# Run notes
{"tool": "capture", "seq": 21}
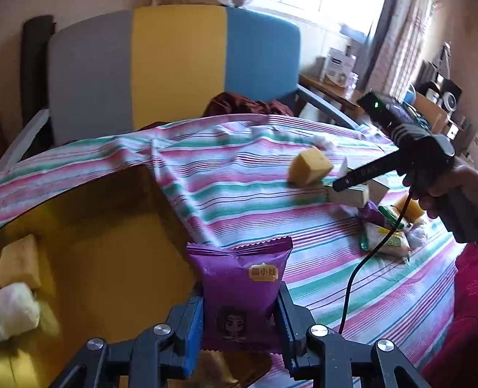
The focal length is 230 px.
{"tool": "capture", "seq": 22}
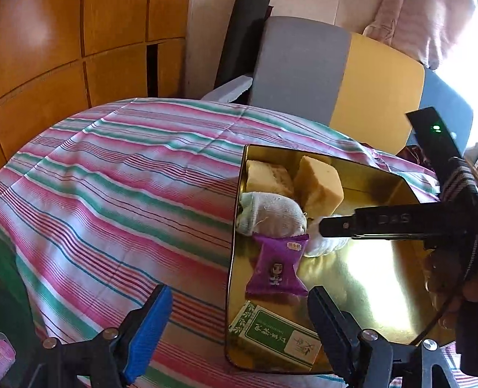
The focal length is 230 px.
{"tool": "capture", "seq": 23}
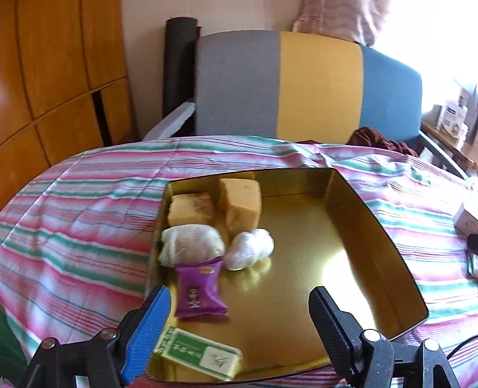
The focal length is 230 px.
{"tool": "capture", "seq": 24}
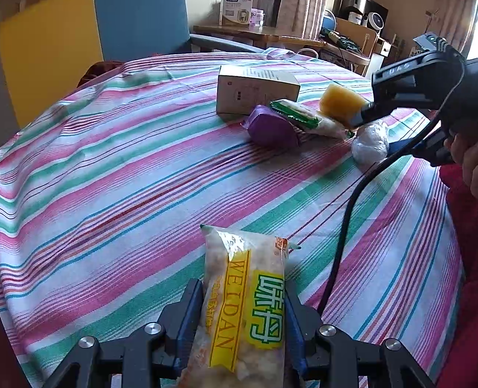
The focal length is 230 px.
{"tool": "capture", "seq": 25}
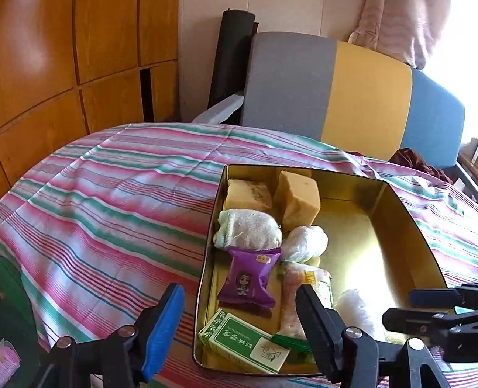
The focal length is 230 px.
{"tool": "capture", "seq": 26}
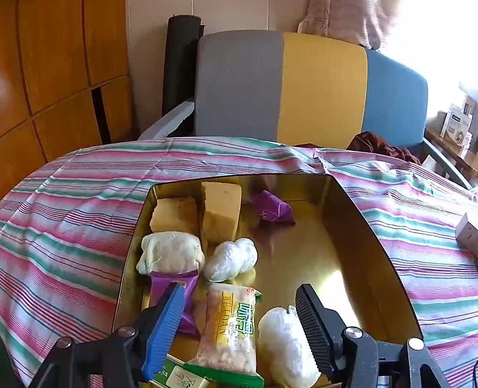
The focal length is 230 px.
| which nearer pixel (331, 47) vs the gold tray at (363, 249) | the gold tray at (363, 249) |
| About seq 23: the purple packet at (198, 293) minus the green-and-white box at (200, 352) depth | 2.0 in |
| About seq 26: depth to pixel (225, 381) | 5.0 in |
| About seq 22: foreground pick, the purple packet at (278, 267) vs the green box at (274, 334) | the green box |
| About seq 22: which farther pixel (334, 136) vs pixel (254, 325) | pixel (334, 136) |
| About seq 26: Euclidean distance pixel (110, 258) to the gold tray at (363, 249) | 13.4 in |
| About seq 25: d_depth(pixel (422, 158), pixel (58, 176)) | 16.1 in |
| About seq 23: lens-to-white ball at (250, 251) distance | 9.8 in |
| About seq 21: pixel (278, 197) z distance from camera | 14.0 in |
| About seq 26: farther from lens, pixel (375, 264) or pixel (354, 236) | pixel (354, 236) |
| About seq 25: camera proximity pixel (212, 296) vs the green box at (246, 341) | the green box at (246, 341) |
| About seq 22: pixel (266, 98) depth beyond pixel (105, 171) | 25.3 in |
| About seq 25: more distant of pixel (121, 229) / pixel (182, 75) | pixel (182, 75) |
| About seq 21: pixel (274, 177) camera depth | 15.5 in |
